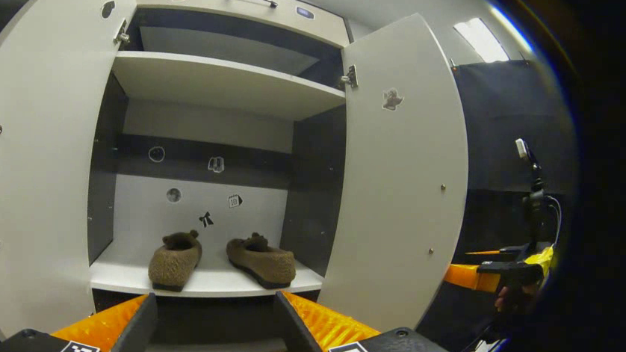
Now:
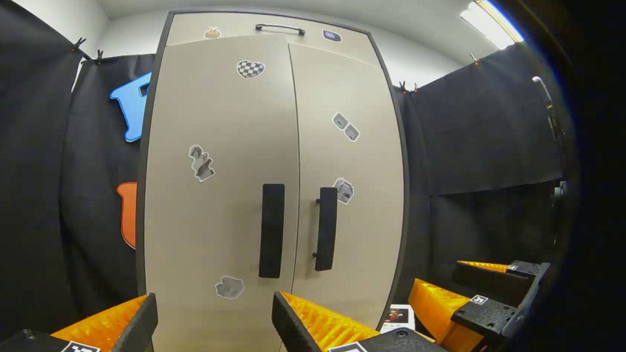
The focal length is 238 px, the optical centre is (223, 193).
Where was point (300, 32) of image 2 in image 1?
[272, 4]
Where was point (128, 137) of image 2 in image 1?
hidden
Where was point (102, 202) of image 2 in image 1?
hidden
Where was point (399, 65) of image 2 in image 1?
hidden
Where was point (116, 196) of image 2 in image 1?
hidden
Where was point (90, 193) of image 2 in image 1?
hidden
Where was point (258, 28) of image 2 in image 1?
out of view
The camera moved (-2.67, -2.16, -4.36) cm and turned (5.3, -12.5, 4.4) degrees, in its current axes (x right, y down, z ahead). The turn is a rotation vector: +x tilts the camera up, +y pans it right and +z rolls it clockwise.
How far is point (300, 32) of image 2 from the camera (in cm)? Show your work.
Match in image 1: (272, 4)
Lens distortion: too large to triangulate
Estimated depth ≈ 43.2 cm
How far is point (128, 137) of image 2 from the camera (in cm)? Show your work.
Match in image 1: hidden, so can't triangulate
Estimated depth ≈ 100.8 cm
